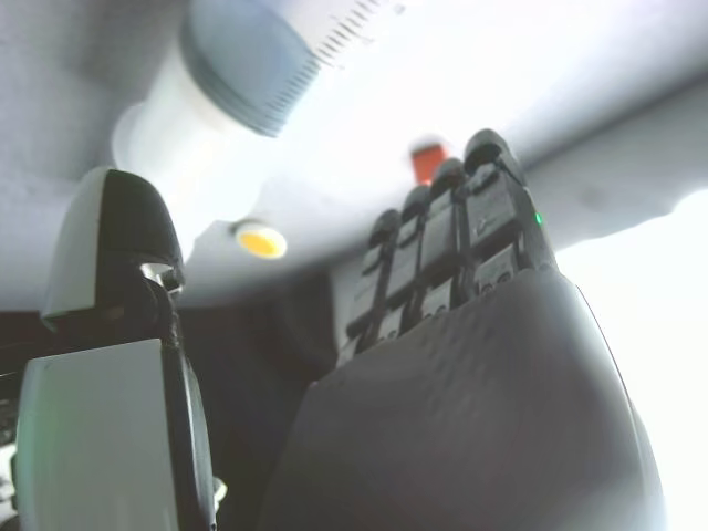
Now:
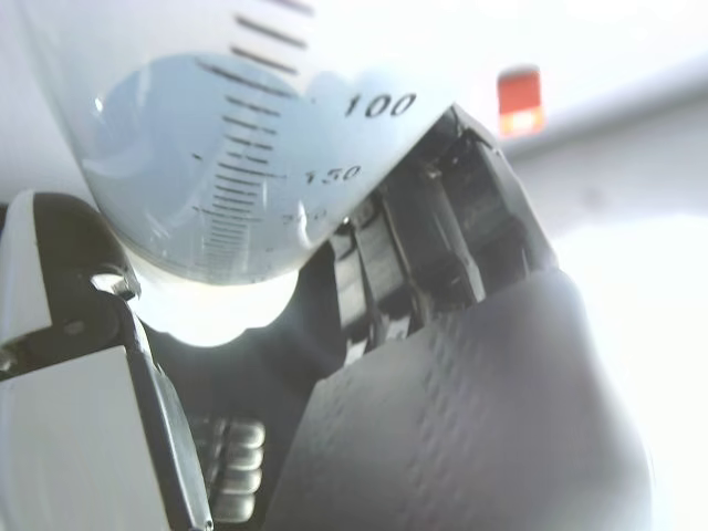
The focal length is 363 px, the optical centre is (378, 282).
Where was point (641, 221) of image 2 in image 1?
[557, 243]
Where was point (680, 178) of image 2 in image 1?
[581, 203]
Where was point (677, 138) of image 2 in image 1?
[571, 172]
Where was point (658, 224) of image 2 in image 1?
[572, 243]
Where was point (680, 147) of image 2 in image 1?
[575, 178]
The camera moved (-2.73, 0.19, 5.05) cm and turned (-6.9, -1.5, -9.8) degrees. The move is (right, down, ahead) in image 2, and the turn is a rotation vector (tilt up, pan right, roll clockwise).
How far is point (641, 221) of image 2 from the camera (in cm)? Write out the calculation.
In image 1: (557, 243)
Lens distortion: small
Without the rotation = (557, 243) rotated by (6.9, 1.5, 9.8) degrees = (580, 230)
Parallax in x = 580 − 641 = -61 px
Pixels from centre = 580 − 378 = 202 px
Depth = (focal length × move right − pixels from centre × move ahead) / parallax = (363 × (-2.73) − 202 × 5.05) / (-61) = (-990.99 − 1020.1) / (-61) = -2011.09 / (-61) = 33.0 cm
